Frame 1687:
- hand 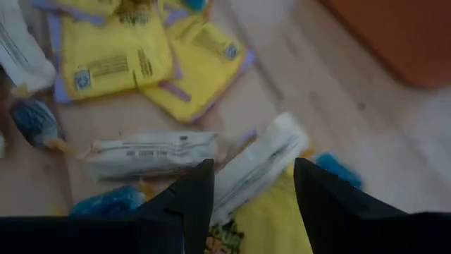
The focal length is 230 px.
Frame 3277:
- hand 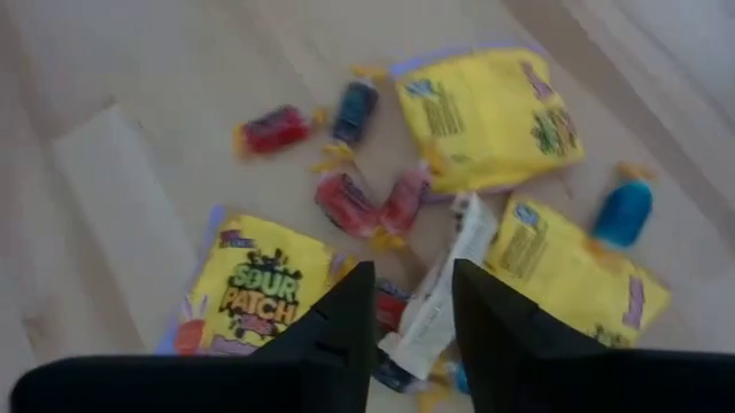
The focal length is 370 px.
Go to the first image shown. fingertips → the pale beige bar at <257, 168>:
0.013 m.
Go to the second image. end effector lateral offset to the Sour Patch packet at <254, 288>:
Left by 0.064 m.
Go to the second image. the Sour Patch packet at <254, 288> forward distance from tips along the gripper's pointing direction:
0.051 m.
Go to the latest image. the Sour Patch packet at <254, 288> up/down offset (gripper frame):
Down by 0.039 m.
